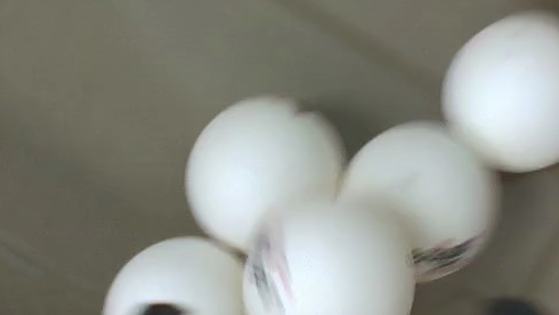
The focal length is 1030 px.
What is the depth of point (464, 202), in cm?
27.2
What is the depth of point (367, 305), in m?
0.244
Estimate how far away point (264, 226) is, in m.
0.261
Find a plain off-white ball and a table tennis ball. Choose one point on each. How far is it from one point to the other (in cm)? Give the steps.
Plain off-white ball: pixel (415, 169), depth ≈ 27.1 cm
Table tennis ball: pixel (181, 275), depth ≈ 26.2 cm
Gap across the image ≈ 6.6 cm
Depth gap = 27.1 − 26.2 = 0.9 cm
Total distance = √(gap across the image² + depth gap²) = √(6.6² + 0.9²) = 6.7 cm
